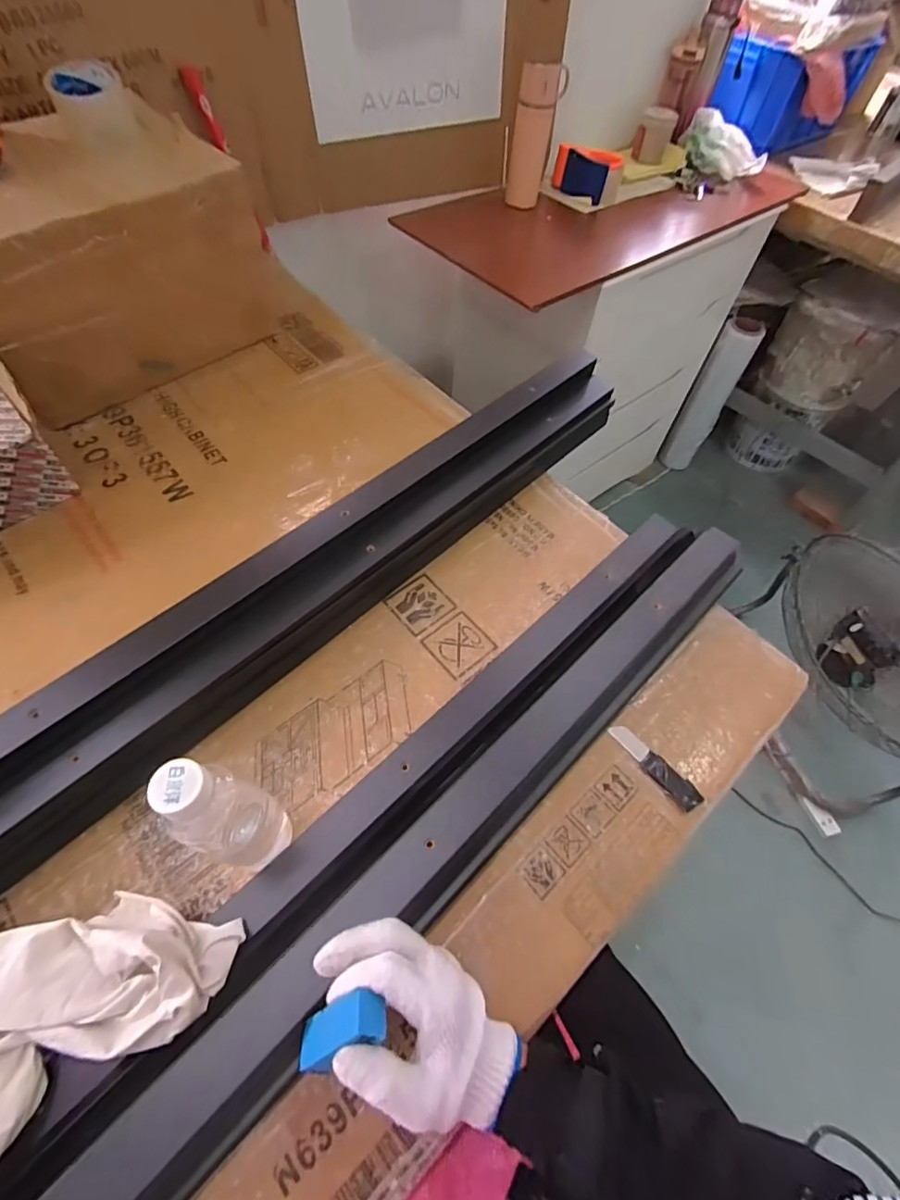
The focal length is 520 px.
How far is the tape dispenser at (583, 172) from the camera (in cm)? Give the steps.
Opposite edges: (553, 169), (620, 182)
Physical span across the line of sight: about 14.4 cm
Apparent span = sqrt((620 - 553)^2 + (182 - 169)^2) = 68 px
Distance from the camera = focal length * physical span / apparent span = 520 * 14.4 / 68 = 110.1 cm
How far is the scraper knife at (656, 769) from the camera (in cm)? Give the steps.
Opposite edges: (617, 726), (696, 807)
Physical span across the line of sight: about 11.5 cm
Apparent span = sqrt((696 - 617)^2 + (807 - 726)^2) = 113 px
Distance from the camera = focal length * physical span / apparent span = 520 * 11.5 / 113 = 52.9 cm
